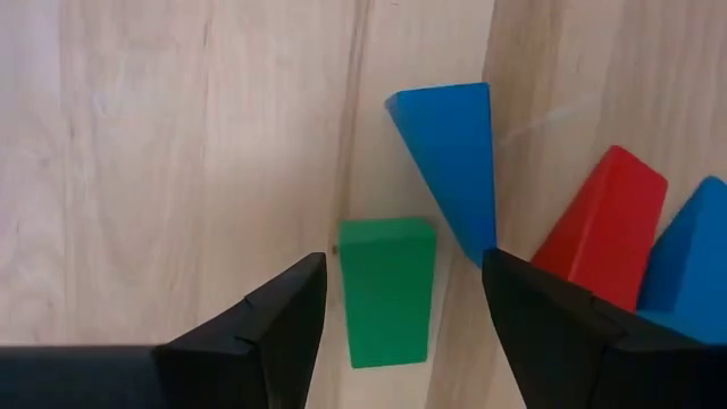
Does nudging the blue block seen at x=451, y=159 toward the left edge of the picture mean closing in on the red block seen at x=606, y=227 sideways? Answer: no
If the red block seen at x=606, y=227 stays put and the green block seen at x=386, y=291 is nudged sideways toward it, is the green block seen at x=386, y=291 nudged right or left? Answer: right
